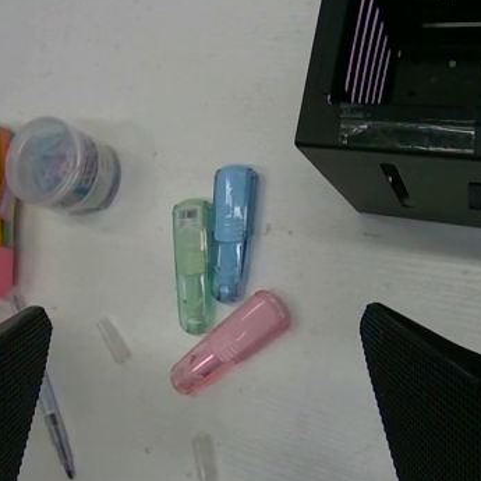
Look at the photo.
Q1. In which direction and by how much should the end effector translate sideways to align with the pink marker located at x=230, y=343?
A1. Right 0.5 inches.

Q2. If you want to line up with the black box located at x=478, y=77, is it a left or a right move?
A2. Right.

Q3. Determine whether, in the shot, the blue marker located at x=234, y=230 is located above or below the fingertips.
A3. Above.

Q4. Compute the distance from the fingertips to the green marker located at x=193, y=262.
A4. Roughly 7.7 inches.

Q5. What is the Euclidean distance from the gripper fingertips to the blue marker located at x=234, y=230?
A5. Roughly 7.4 inches.

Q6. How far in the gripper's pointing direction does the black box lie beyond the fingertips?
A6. Roughly 6.4 inches.

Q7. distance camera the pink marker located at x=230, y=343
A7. Roughly 12.8 inches.

